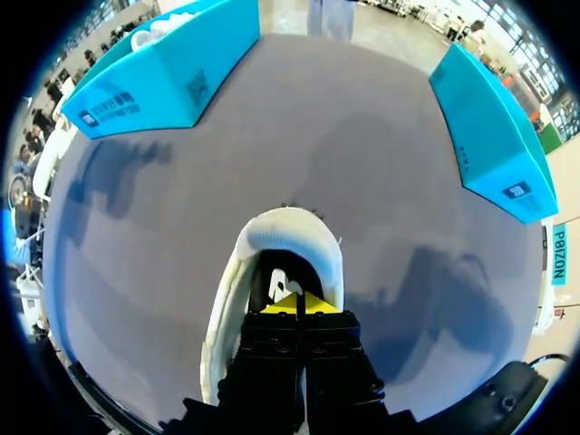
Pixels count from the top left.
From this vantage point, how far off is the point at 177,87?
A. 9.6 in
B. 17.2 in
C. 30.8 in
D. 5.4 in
D
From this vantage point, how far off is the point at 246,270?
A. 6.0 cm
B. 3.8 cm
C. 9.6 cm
C
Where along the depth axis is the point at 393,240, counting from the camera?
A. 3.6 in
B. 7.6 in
B
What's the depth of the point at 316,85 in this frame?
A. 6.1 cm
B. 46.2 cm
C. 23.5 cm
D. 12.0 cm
C
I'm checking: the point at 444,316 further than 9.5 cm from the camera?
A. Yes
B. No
A
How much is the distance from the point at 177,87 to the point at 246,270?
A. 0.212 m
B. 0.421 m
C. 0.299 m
A
